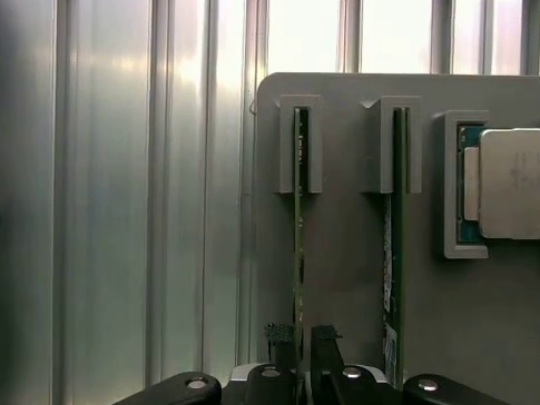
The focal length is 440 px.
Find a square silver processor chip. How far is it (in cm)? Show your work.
Position in the image: (526, 168)
Opposite edges: (527, 129), (527, 238)
Apparent size = 238 - 129 = 109 px
Real size ≈ 4.2 cm
Depth = focal length * real size / apparent size = 440 * 4.2 / 109 = 17.0 cm
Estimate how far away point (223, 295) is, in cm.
18.8
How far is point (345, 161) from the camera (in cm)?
18.0
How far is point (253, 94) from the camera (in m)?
0.187
